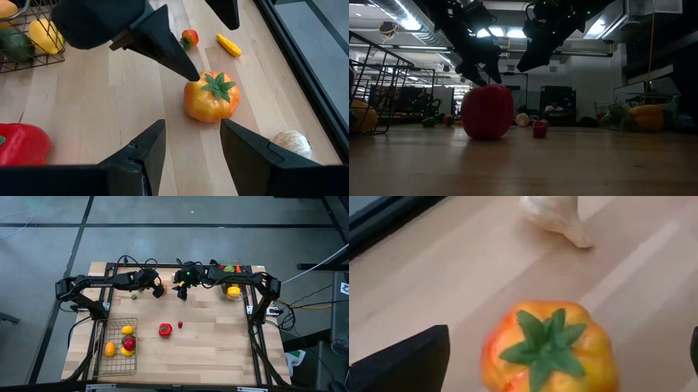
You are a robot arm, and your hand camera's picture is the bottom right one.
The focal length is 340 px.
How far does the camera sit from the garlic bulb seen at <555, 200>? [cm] 24.0
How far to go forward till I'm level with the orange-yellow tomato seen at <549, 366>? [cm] 4.9
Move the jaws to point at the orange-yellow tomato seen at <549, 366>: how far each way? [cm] 0.7 to the left, 4.2 down
